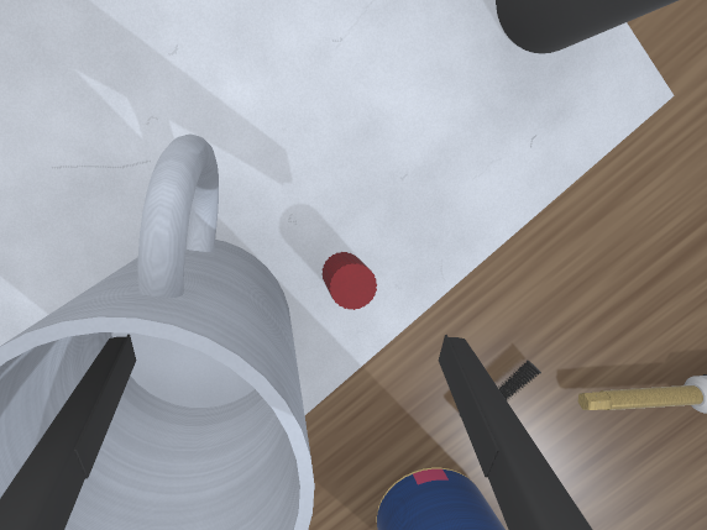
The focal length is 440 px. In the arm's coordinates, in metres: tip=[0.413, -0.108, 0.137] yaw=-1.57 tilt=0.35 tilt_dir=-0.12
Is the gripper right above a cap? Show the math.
Cap: at (349, 281)
Spot straight below the gripper: (282, 292)
Error right in the image ≈ 0.025 m
Error up in the image ≈ 0.011 m
Image right, in the arm's axes = (cos(yaw), sin(yaw)) = (cos(-1.57), sin(-1.57)) = (0.001, -1.000)
Image up, in the arm's axes = (-sin(yaw), cos(yaw)) = (1.000, 0.001)
Move = error right * image right + error up * image up = 0.025 * (0.001, -1.000) + 0.011 * (1.000, 0.001) = (0.011, -0.025) m
Goal = tip + move = (0.413, -0.108) + (0.011, -0.025) = (0.424, -0.133) m
Distance to move = sqrt(0.011^2 + (-0.025)^2) = 0.027 m
Lined up (within 0.02 m)? 0.027 >= 0.02, so no
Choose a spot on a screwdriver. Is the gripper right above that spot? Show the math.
Screwdriver: at (694, 393)
Spot straight below the gripper: (282, 292)
Error right in the image ≈ 0.184 m
Error up in the image ≈ -0.046 m
Image right, in the arm's axes = (cos(yaw), sin(yaw)) = (cos(-1.57), sin(-1.57)) = (0.001, -1.000)
Image up, in the arm's axes = (-sin(yaw), cos(yaw)) = (1.000, 0.001)
Move = error right * image right + error up * image up = 0.184 * (0.001, -1.000) + (-0.046) * (1.000, 0.001) = (-0.046, -0.184) m
Goal = tip + move = (0.413, -0.108) + (-0.046, -0.184) = (0.367, -0.292) m
Distance to move = sqrt((-0.046)^2 + (-0.184)^2) = 0.190 m
Lined up (within 0.02 m)? 0.190 >= 0.02, so no
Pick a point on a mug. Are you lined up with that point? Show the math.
Mug: at (174, 429)
Spot straight below the gripper: (282, 292)
Error right in the image ≈ -0.043 m
Error up in the image ≈ -0.050 m
Image right, in the arm's axes = (cos(yaw), sin(yaw)) = (cos(-1.57), sin(-1.57)) = (0.001, -1.000)
Image up, in the arm's axes = (-sin(yaw), cos(yaw)) = (1.000, 0.001)
Move = error right * image right + error up * image up = -0.043 * (0.001, -1.000) + (-0.050) * (1.000, 0.001) = (-0.050, 0.043) m
Goal = tip + move = (0.413, -0.108) + (-0.050, 0.043) = (0.363, -0.065) m
Distance to move = sqrt((-0.050)^2 + 0.043^2) = 0.066 m
Lined up (within 0.02 m)? 0.066 >= 0.02, so no
